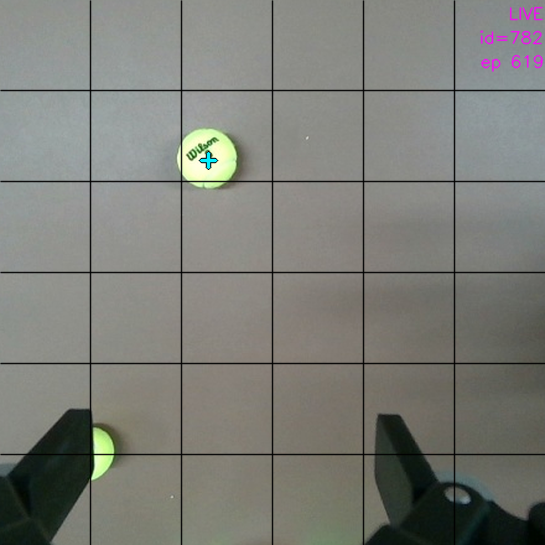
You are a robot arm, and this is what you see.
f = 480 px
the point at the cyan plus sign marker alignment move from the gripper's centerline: Left: 5.3 centimetres, up: 13.9 centimetres
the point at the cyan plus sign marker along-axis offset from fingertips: 38.6 centimetres
